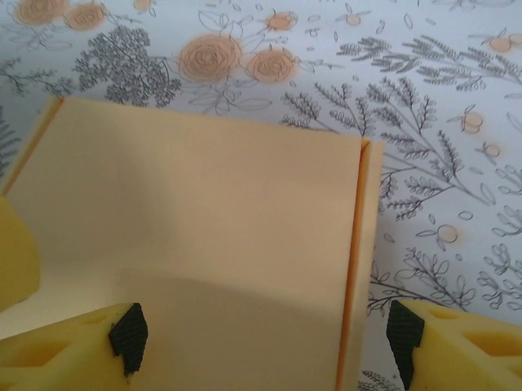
Depth-wise, along the approach, the paper box at (204, 212) lies in front of the fingers by 4 centimeters.
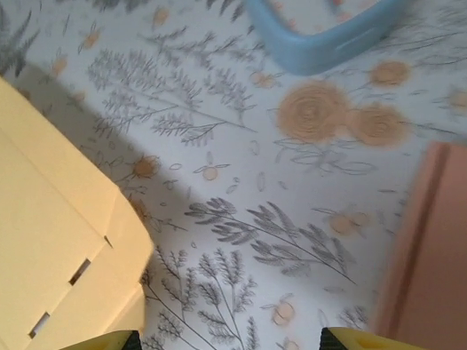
Depth-wise, along the approach, the small blue container at (325, 35) lies in front of the fingers by 15 centimeters.
